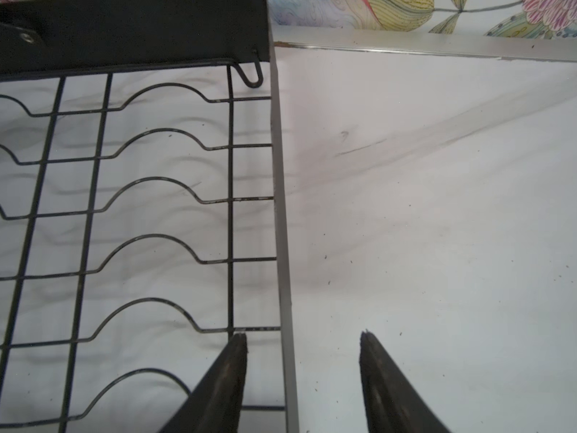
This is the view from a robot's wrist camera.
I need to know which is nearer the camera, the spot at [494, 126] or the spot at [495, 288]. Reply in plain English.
Checking the spot at [494, 126] against the spot at [495, 288], the one with less depth is the spot at [495, 288].
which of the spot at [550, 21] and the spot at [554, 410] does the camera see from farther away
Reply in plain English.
Between the spot at [550, 21] and the spot at [554, 410], the one lying at greater depth is the spot at [550, 21].
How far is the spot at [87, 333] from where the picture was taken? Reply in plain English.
The z-distance from the camera to the spot at [87, 333] is 15.9cm.
